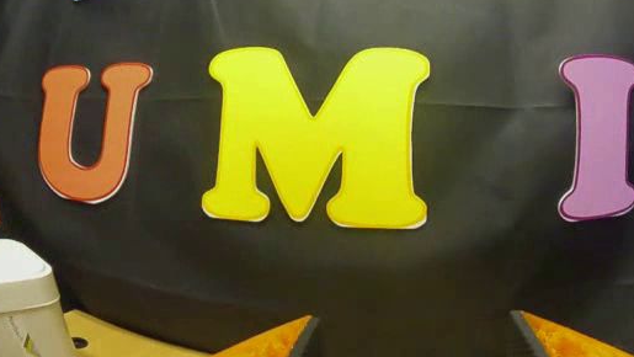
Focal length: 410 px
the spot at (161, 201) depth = 0.669 m
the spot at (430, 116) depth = 0.561 m
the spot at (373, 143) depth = 0.581 m
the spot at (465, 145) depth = 0.552 m
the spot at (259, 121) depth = 0.623 m
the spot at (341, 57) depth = 0.595 m
